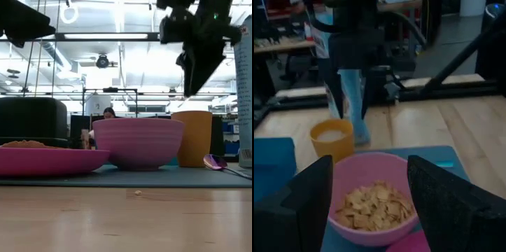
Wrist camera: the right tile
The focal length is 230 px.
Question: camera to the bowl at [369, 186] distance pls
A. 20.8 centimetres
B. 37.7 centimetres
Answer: B. 37.7 centimetres

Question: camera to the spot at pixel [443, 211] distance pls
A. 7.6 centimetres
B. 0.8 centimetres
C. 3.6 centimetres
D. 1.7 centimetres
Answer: A. 7.6 centimetres

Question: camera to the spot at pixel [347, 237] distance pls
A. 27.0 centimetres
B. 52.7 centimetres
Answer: A. 27.0 centimetres

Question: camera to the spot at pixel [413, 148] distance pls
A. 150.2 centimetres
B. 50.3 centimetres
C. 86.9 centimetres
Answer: B. 50.3 centimetres

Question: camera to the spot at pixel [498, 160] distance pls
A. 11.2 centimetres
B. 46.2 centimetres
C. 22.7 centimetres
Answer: B. 46.2 centimetres

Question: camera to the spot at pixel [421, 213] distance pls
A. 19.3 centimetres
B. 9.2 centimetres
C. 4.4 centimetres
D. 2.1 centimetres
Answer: B. 9.2 centimetres

